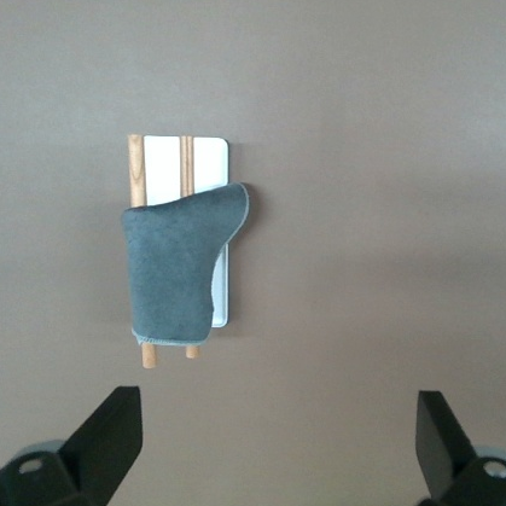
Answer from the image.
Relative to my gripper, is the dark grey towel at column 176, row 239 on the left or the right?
left

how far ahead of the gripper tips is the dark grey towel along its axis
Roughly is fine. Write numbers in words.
thirty-one centimetres

